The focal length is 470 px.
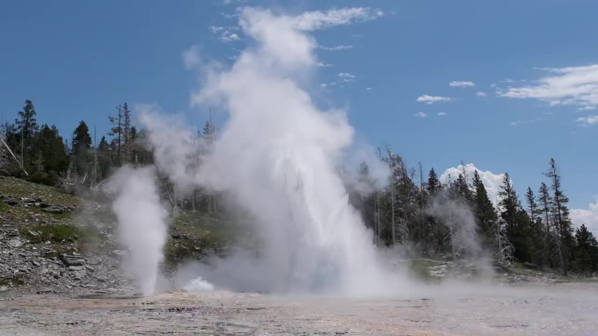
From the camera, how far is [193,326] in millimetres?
16109

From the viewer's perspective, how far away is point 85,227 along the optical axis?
36688 mm

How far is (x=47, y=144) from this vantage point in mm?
66562

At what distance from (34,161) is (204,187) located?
24.3 m

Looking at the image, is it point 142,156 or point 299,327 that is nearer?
point 299,327

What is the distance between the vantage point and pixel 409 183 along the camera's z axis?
211 feet

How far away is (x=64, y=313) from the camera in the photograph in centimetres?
1925

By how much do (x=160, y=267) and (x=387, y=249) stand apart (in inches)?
1015

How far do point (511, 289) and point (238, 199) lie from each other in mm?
26781

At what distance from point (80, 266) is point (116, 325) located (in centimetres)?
1634

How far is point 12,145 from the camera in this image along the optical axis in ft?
255

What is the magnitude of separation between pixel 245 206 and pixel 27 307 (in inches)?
1014

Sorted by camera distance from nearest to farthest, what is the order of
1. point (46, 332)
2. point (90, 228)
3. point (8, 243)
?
1. point (46, 332)
2. point (8, 243)
3. point (90, 228)

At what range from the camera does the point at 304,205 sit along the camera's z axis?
32375 mm

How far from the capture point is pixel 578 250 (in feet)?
201

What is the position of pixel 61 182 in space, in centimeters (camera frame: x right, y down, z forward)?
(-2673, 166, 5269)

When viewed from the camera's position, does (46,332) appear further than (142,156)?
No

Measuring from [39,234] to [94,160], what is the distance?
38830 millimetres

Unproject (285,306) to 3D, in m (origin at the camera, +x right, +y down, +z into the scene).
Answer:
(-0.62, 6.50, 21.97)

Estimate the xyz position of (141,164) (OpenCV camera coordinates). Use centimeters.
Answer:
(-2247, -43, 6694)

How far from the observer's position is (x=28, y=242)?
104 ft

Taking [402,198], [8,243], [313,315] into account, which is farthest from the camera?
[402,198]

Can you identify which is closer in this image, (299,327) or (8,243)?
(299,327)
